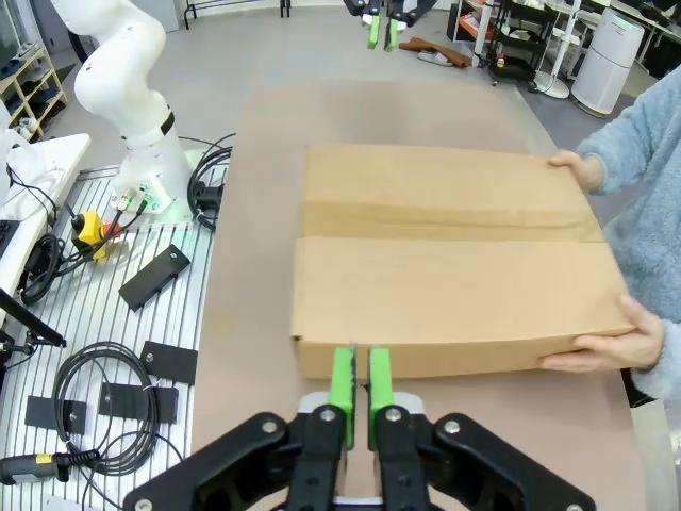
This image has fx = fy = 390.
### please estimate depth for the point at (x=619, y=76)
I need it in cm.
Its depth is about 207.5 centimeters.

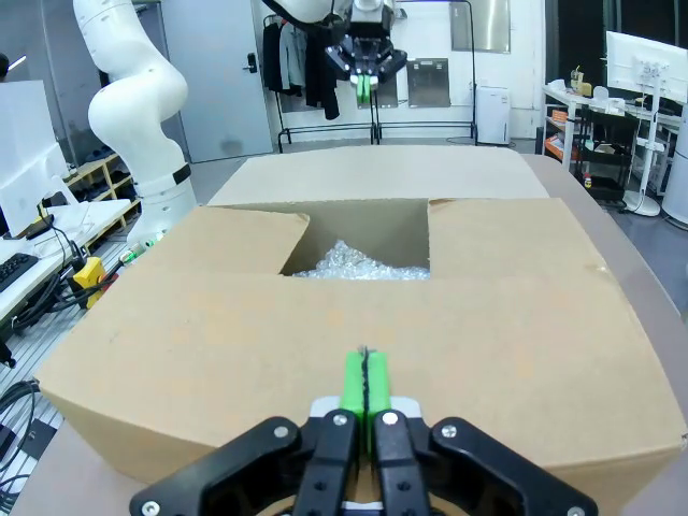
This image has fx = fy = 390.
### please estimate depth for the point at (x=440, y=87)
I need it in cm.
Its depth is about 354.8 centimeters.

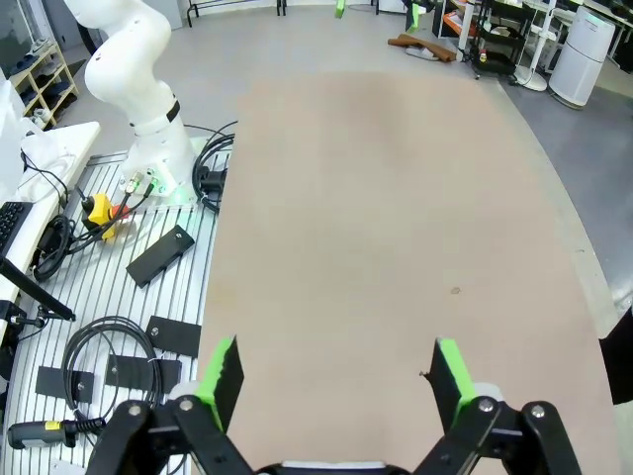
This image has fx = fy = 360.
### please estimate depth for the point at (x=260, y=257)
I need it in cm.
Its depth is about 51.3 centimeters.

